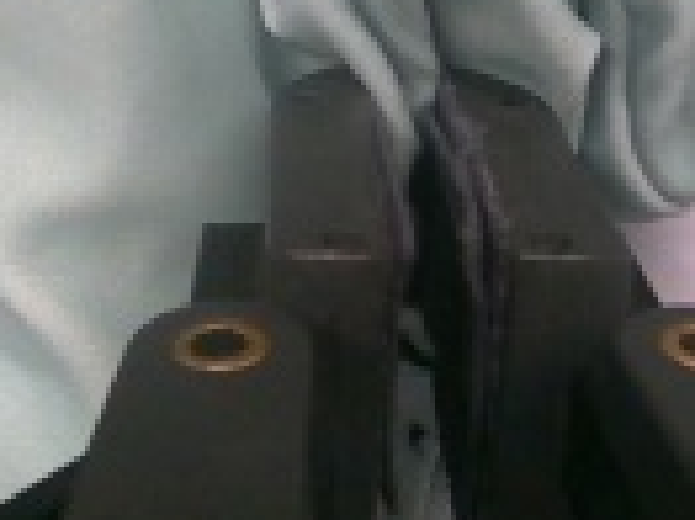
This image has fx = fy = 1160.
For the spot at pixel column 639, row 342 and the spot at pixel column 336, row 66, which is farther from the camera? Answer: The spot at pixel column 336, row 66
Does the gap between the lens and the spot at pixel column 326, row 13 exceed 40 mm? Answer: Yes
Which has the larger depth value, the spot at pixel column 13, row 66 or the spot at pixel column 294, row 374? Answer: The spot at pixel column 13, row 66
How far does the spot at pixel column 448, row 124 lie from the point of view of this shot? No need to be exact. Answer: 83 mm
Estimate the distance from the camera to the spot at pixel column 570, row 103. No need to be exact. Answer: 85 mm
